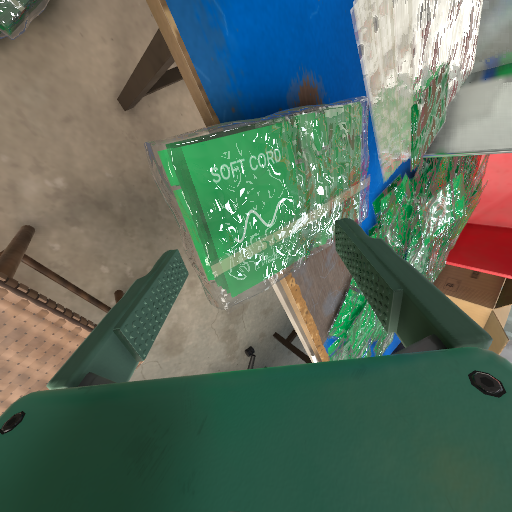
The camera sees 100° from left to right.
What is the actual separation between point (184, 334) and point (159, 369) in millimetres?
196

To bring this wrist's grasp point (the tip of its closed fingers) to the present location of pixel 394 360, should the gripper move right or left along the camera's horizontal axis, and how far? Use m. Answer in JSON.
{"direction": "right", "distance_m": 0.027}

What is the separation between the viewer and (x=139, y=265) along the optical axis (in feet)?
2.834

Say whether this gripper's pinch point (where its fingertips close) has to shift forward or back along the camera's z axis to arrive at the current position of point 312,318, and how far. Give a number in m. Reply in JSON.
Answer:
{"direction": "forward", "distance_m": 0.259}

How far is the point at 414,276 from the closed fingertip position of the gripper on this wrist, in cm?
9.0

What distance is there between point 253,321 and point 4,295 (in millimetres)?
1176

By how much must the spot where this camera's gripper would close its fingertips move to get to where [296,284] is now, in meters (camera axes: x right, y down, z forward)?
(0.065, 0.050, 0.196)

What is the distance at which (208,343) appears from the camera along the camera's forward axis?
3.950ft

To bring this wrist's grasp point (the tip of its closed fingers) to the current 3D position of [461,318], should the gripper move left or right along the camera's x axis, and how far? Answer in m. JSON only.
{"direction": "right", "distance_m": 0.057}

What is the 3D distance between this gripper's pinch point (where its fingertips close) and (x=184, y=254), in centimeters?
88.8

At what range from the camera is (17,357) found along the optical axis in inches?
14.98

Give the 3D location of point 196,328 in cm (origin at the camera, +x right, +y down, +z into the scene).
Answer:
(-31.2, 38.0, 112.4)

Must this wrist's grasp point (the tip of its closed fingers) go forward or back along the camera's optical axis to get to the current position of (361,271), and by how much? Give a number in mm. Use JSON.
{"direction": "back", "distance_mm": 46}

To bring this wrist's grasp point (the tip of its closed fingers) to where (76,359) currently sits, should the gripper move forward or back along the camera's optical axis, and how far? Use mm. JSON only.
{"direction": "back", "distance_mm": 70}

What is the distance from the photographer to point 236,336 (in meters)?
1.333

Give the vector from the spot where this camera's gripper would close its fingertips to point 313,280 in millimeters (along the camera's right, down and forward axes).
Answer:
(99, 47, 224)

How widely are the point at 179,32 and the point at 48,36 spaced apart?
2.506 ft

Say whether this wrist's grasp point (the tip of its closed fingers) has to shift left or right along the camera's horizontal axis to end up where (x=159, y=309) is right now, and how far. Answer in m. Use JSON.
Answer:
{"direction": "left", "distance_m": 0.052}

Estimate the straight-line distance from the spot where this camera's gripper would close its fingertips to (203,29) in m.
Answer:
0.180

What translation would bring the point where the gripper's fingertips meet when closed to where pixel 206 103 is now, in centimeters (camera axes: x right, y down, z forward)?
(-4.3, -12.7, 3.9)
